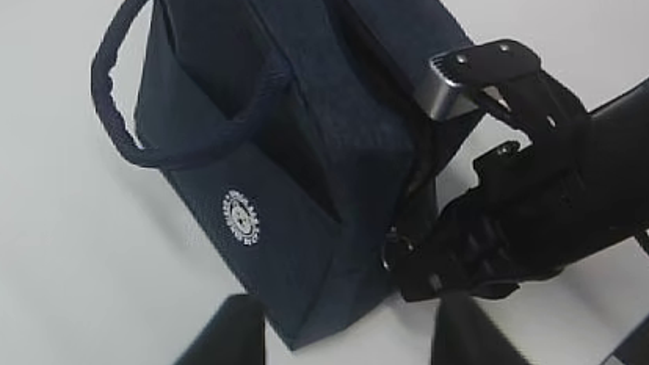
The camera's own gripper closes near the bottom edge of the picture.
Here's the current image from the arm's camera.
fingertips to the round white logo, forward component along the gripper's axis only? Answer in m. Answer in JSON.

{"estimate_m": 0.294}

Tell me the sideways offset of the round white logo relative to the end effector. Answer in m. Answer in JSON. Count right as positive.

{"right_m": -0.056}

